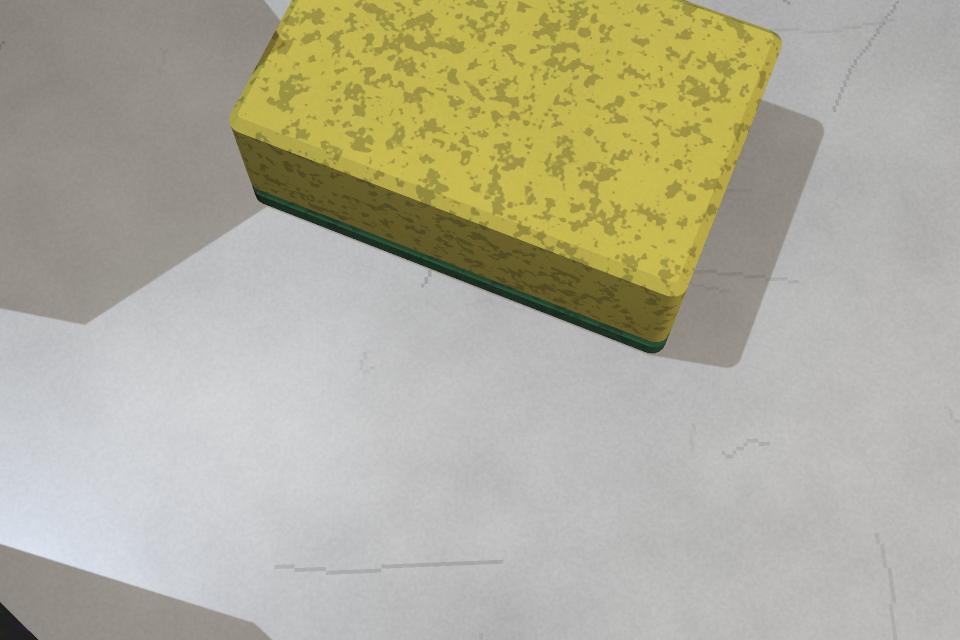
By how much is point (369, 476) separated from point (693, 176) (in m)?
0.085

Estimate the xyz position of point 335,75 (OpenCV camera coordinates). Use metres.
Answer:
(-0.027, -0.046, 0.262)

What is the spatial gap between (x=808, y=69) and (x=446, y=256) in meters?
0.093

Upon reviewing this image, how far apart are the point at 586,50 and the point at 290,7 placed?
58 mm

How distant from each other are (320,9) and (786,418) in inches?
4.81

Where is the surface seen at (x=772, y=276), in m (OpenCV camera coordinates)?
(0.061, -0.009, 0.285)

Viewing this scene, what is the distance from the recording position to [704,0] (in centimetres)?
30.8

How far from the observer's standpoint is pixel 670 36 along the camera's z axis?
0.265 metres

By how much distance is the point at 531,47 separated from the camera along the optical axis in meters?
0.264

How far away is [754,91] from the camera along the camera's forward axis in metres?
0.261

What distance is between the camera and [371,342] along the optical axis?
0.280 meters

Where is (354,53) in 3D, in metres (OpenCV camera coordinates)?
(-0.024, -0.051, 0.263)

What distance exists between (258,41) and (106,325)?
0.072 metres

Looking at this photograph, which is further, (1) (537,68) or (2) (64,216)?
(2) (64,216)

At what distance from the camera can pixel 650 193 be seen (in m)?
0.253

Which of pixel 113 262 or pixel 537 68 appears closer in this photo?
pixel 537 68

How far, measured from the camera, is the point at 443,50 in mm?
264

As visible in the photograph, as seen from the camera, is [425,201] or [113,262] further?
[113,262]

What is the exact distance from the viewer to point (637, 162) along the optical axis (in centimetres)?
25.5

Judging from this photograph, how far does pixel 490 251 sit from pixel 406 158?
24 mm

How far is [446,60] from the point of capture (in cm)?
26.3
